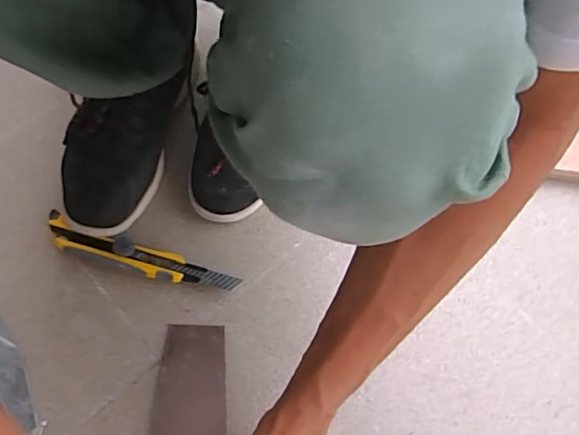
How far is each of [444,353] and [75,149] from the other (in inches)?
16.18

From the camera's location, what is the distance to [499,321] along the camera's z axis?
53.8cm

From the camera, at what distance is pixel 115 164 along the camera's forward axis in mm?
501

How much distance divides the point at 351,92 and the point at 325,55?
13 millimetres

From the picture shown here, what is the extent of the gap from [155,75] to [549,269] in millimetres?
421

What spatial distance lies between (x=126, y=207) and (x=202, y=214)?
76 millimetres

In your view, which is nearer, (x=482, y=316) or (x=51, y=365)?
(x=51, y=365)

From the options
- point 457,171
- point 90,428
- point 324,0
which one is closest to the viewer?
point 324,0

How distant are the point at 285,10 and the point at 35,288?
41.0cm

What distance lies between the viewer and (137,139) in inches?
19.82

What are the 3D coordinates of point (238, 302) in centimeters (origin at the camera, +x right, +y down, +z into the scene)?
(-5.2, 8.3, 50.1)

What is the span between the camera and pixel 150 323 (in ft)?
1.57

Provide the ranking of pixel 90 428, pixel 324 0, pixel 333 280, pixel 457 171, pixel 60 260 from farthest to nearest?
pixel 333 280
pixel 60 260
pixel 90 428
pixel 457 171
pixel 324 0

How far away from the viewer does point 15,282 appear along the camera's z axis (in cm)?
47.2

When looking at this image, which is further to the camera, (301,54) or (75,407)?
(75,407)

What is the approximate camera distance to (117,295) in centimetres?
48.6

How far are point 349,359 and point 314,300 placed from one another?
18.6cm

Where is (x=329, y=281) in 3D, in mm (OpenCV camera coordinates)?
(37, 66, 531)

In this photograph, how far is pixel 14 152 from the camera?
535mm

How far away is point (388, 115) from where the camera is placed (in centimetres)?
17.2

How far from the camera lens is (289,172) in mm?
190

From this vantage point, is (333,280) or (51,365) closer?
(51,365)

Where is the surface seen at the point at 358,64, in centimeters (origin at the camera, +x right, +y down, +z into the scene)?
(1.8, -4.3, 16.5)
